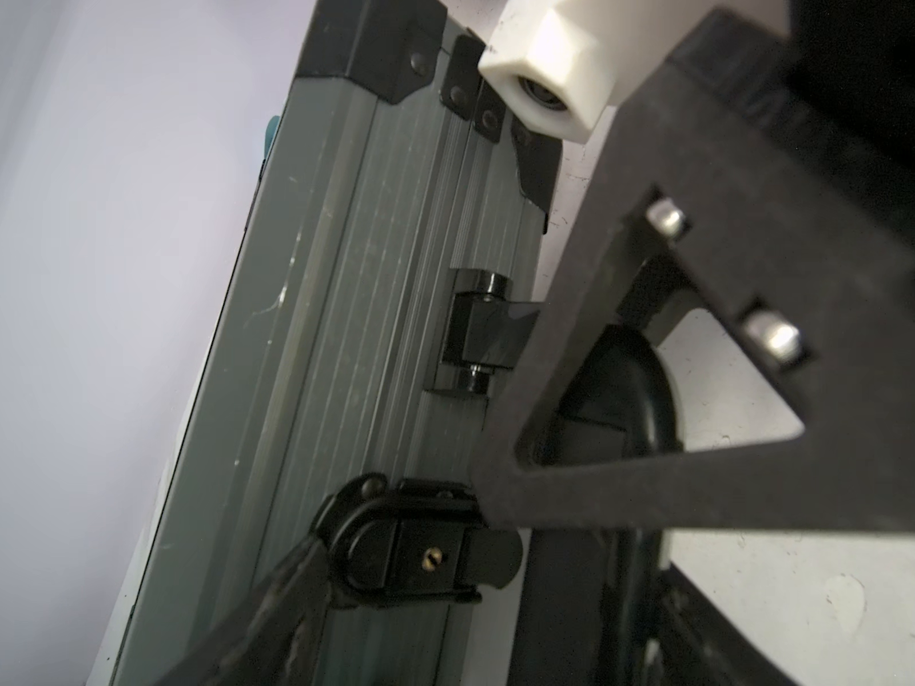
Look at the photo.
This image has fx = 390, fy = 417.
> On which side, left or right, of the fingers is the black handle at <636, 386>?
Right
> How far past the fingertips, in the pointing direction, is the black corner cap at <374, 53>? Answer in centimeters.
Around 6.4 cm
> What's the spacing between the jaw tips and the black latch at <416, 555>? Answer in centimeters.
Around 1.9 cm
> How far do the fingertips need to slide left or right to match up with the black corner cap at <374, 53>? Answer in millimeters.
29 mm to the left
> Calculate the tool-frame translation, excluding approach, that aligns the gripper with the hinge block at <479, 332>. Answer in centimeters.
0.1 cm to the left / 3.9 cm up
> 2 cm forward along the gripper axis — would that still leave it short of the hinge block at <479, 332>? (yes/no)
Yes
